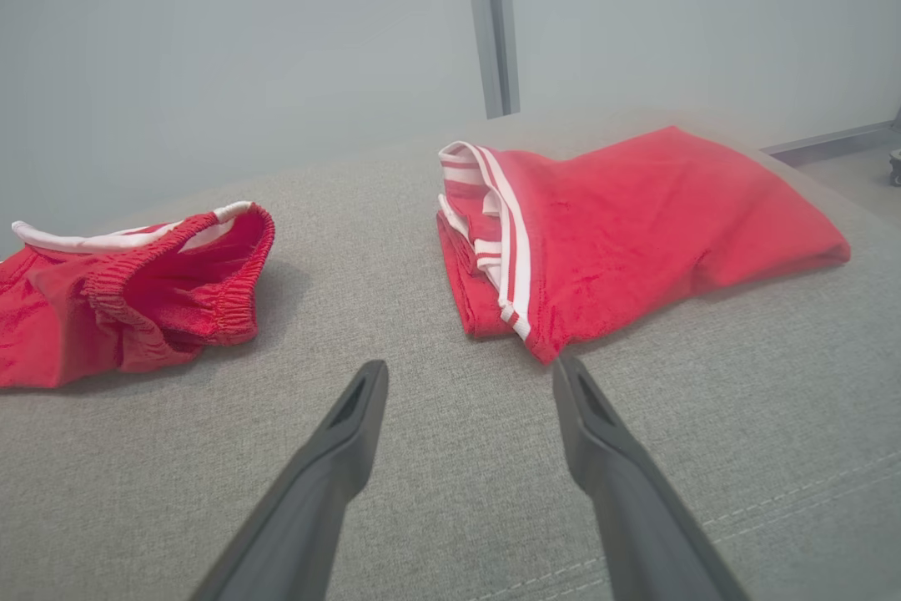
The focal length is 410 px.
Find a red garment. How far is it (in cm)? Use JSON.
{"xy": [593, 236], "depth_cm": 22.2}
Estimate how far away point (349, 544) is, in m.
0.17
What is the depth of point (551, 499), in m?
0.17
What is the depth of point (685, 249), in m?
0.21
